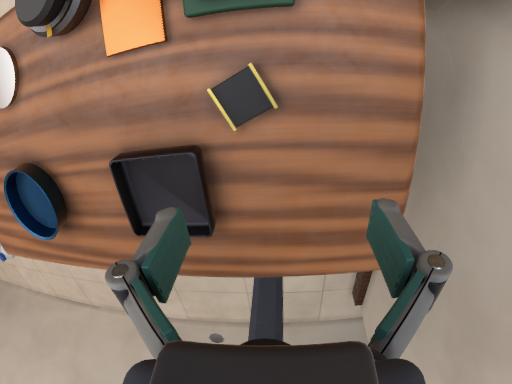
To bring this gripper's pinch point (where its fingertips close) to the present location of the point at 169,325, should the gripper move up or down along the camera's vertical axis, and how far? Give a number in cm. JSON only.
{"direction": "down", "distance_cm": 2.6}

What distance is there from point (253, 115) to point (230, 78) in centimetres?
5.0

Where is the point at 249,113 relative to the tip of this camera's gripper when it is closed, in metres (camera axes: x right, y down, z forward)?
(-0.018, -0.106, 0.162)

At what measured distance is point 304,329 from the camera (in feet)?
5.73

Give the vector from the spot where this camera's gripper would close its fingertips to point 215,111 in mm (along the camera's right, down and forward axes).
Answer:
(-60, -113, 172)

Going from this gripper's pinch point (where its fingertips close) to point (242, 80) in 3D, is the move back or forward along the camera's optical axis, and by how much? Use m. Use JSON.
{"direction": "forward", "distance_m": 0.142}

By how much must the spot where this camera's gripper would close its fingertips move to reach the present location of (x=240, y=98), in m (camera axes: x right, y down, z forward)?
(-0.028, -0.122, 0.153)

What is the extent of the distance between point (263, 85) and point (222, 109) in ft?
0.18

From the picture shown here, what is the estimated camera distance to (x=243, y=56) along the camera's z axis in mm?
272

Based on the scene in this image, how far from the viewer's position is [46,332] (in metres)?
1.66

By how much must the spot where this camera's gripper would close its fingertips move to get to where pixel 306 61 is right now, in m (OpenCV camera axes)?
(0.046, -0.162, 0.135)

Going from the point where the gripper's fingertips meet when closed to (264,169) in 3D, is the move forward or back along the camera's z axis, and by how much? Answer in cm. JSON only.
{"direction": "forward", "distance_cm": 20.8}

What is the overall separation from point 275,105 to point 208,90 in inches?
3.06

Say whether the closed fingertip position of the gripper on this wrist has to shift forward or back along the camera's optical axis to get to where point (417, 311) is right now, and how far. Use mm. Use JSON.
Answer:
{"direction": "back", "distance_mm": 63}

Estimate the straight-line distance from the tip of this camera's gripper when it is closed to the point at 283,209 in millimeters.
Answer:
239

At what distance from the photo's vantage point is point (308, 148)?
32.4cm

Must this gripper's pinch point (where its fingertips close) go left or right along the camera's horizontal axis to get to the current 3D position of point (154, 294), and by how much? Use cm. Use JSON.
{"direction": "left", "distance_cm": 5.8}

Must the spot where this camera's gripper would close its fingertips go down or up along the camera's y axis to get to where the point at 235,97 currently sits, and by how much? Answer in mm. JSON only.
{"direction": "up", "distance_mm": 123}

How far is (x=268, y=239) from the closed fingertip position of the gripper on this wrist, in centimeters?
27.2

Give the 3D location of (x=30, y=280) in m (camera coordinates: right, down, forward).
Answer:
(-2.390, 0.938, 1.992)
